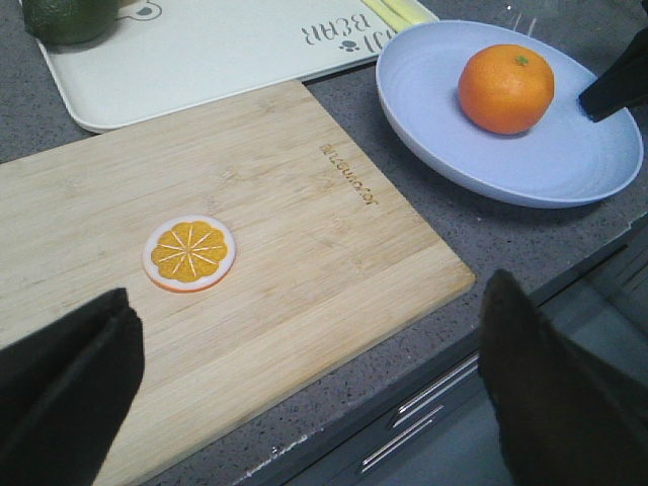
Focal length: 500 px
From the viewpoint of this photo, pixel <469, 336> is 322 mm away.
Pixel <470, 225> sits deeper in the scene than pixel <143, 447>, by 120 mm.
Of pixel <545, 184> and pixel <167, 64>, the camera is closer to pixel <545, 184>.
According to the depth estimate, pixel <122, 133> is 380 mm from the camera.
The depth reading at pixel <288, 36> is 502 mm.
